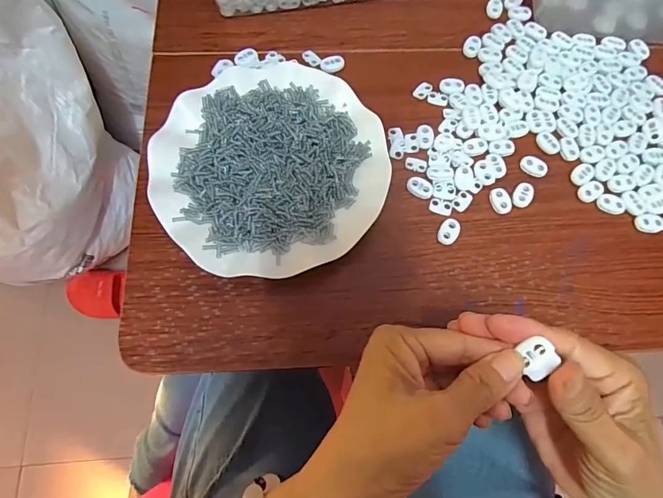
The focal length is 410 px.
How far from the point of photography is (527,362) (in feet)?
0.711

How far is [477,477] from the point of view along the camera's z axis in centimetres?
38.4

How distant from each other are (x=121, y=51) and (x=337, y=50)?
1.538 feet

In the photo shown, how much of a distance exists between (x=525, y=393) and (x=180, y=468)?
35.9cm

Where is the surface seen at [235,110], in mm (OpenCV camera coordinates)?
(-80, -116, 343)

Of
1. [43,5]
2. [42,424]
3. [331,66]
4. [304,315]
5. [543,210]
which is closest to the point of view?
[304,315]

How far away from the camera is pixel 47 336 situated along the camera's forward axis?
787 millimetres

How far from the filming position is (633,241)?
337 mm

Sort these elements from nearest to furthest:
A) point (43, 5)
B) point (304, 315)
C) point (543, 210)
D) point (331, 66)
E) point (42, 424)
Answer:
point (304, 315), point (543, 210), point (331, 66), point (43, 5), point (42, 424)

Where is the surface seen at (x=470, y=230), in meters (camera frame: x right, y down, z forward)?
(0.115, -0.015, 0.338)

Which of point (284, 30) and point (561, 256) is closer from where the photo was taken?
point (561, 256)

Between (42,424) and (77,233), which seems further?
(42,424)

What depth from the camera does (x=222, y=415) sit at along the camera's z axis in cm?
40.9

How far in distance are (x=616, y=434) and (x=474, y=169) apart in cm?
21.6

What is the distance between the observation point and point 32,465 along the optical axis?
2.465 feet

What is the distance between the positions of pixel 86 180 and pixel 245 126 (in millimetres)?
441

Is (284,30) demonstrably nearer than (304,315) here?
No

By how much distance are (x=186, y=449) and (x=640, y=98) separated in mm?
555

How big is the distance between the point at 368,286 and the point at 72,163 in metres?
0.556

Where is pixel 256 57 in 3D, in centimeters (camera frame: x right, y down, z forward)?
(-7.0, -17.8, 38.1)

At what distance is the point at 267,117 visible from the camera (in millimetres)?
343

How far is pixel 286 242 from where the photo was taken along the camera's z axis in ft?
1.023

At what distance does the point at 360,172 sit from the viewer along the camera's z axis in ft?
1.090
